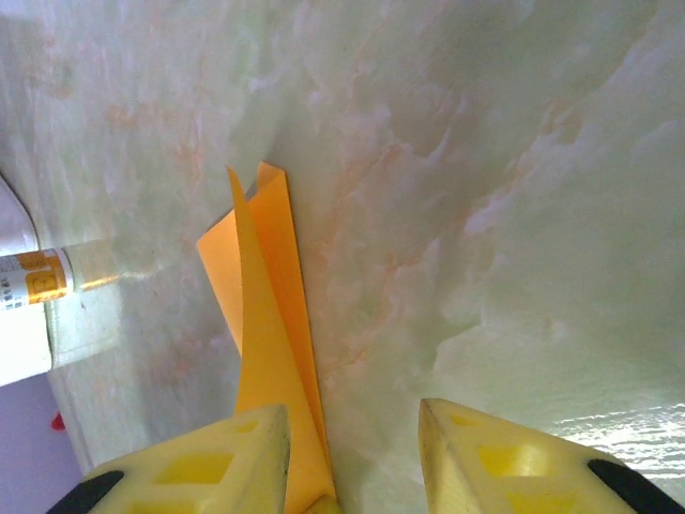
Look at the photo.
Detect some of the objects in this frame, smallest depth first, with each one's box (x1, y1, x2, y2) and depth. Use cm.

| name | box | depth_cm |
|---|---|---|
| folded orange paper | [197, 163, 335, 514] | 16.6 |
| white orange bottle | [0, 248, 74, 311] | 38.3 |
| small red object | [50, 412, 65, 432] | 65.9 |

